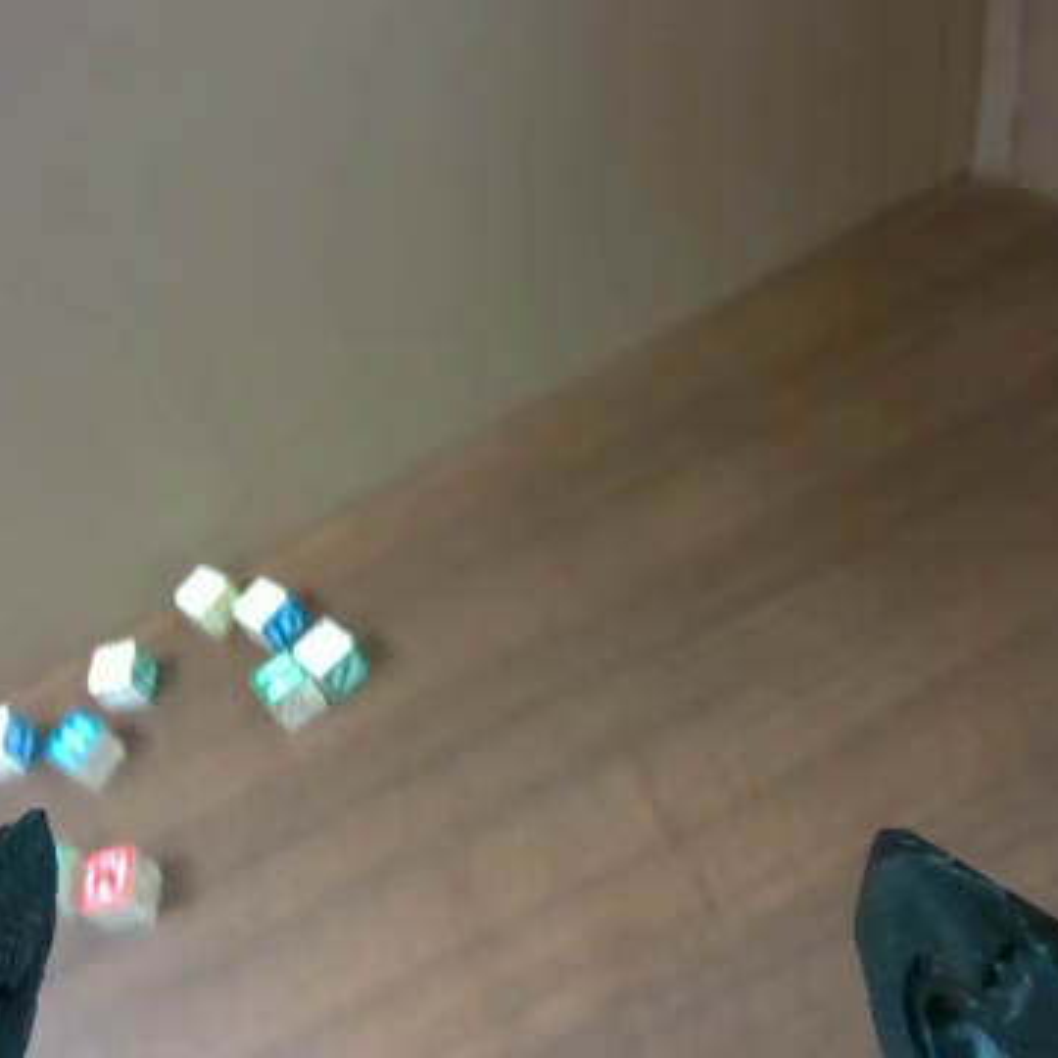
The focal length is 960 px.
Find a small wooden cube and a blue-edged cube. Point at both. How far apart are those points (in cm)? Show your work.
Small wooden cube: at (121, 880), depth ≈ 50.4 cm
Blue-edged cube: at (271, 615), depth ≈ 60.1 cm
Difference across the image ≈ 14.5 cm
Depth difference = 60.1 − 50.4 = 9.7 cm
Distance = √(difference across the image² + depth difference²) = √(14.5² + 9.7²) = 17.4 cm
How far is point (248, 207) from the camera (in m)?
0.540
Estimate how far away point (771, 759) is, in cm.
46.9
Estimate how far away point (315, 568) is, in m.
0.663
